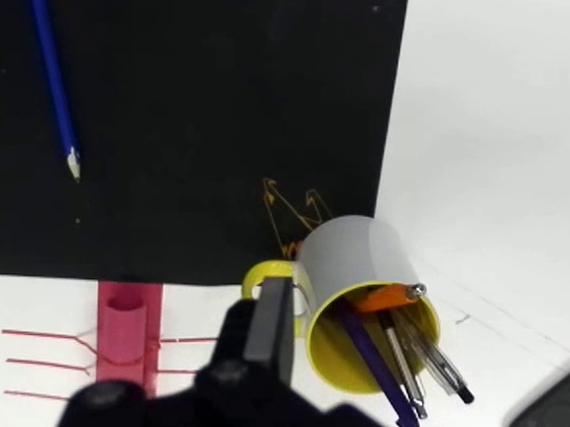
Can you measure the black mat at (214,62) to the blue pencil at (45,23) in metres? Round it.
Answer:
0.10 meters
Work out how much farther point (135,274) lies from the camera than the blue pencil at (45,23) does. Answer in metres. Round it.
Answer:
0.07 meters
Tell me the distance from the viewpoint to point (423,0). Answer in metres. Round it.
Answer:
0.42 meters
